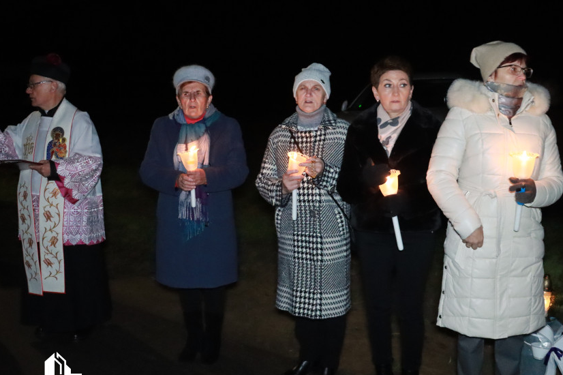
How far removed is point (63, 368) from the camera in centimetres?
520

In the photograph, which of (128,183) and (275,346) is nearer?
(275,346)

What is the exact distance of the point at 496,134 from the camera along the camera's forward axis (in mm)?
3868

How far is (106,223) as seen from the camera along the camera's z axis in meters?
10.1

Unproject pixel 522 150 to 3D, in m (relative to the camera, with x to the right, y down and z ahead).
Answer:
(1.41, -0.22, 3.86)

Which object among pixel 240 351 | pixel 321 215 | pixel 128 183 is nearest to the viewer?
pixel 321 215

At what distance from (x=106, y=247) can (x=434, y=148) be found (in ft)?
19.2

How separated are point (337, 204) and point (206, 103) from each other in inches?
50.5

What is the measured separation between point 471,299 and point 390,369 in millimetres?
932

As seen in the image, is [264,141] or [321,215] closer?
[321,215]

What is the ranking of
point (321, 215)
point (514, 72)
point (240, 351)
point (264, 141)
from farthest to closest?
point (264, 141) > point (240, 351) > point (321, 215) > point (514, 72)

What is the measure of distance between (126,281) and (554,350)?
15.5 feet

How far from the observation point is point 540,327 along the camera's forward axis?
406cm

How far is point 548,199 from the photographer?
3.81m

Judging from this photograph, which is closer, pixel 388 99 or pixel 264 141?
pixel 388 99

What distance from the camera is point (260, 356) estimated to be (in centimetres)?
540

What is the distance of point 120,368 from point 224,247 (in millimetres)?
1238

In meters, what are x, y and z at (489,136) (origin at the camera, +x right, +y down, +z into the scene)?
(1.22, -0.30, 3.86)

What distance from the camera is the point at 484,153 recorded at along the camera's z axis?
12.7 feet

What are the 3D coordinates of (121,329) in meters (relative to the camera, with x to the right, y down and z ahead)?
(-1.43, 1.27, 6.02)

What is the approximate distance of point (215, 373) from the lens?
16.6ft

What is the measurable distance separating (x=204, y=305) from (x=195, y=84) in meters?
1.73

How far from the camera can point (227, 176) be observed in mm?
4995
